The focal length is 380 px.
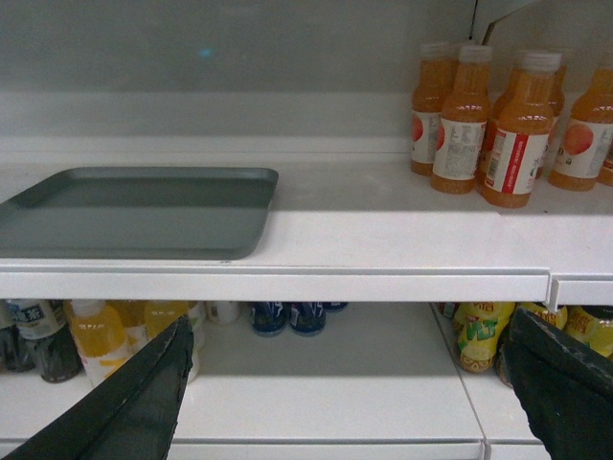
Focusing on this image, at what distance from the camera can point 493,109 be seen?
539mm

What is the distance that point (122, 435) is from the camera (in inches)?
2.65

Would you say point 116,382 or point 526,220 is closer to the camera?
point 116,382

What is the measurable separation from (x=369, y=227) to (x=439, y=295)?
4.92 inches

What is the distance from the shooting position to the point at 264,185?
58.3cm

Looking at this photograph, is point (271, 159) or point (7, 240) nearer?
point (7, 240)

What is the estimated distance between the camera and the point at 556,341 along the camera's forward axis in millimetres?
84

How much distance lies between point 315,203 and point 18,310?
0.458 m

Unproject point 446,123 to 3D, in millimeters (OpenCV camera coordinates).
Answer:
(186, -160, 534)

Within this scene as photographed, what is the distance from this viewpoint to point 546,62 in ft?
1.524

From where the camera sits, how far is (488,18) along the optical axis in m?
0.562

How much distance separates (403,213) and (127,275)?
1.125ft

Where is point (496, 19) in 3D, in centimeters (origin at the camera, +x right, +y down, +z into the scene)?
(26.4, -31.6, 55.0)

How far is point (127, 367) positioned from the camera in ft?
0.257

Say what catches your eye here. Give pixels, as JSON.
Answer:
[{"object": "silver tray", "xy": [135, 211]}]

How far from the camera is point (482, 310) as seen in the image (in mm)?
584

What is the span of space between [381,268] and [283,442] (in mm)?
323

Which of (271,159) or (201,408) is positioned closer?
(201,408)
